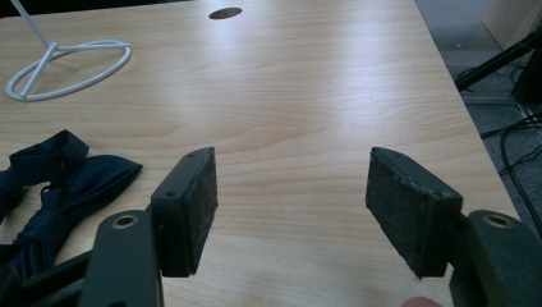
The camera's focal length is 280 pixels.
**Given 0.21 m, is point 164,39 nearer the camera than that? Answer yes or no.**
no

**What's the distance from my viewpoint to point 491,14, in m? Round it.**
That's 1.73 m.

